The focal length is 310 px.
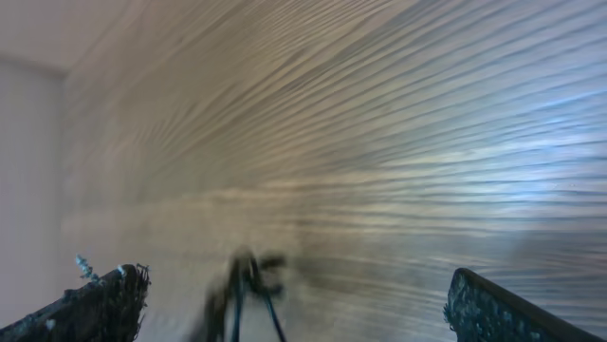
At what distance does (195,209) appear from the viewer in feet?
1.290

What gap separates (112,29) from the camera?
62.2 cm

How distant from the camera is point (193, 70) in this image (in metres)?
0.414

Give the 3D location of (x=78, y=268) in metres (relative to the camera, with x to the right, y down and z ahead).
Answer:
(-0.509, 0.225, 0.697)

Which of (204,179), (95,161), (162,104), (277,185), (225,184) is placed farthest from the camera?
(95,161)

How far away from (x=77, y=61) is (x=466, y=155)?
3.029ft

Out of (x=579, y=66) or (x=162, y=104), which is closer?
(x=579, y=66)

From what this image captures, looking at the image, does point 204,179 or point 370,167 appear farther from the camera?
point 204,179

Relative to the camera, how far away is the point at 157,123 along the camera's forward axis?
1.550ft

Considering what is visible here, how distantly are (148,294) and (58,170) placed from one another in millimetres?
598

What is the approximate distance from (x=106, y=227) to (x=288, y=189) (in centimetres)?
48.1

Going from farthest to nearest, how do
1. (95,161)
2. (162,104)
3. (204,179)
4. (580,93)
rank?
(95,161), (162,104), (204,179), (580,93)

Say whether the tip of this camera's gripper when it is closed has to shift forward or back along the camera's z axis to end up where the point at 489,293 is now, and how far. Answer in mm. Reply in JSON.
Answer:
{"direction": "back", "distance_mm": 20}

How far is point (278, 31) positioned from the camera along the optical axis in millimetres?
312

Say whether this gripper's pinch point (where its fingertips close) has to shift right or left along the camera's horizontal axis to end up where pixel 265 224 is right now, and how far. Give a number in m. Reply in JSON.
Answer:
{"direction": "left", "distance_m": 0.036}

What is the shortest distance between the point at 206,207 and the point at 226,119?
4.36 inches

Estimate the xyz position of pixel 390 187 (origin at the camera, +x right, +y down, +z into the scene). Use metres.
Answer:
(0.066, 0.013, 0.228)

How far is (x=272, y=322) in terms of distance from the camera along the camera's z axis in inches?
11.75

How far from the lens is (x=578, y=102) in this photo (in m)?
0.163

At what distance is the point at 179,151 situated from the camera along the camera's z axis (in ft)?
1.399

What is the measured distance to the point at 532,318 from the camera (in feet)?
0.205

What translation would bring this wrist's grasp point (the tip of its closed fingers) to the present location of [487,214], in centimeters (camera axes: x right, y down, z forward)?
(11.5, -0.8, 9.3)

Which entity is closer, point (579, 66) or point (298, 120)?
point (579, 66)

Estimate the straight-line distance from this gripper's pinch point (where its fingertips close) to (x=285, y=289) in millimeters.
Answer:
210

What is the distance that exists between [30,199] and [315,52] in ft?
2.931

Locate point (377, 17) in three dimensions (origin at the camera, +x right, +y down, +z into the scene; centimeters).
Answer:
(6.0, -12.0, 24.2)
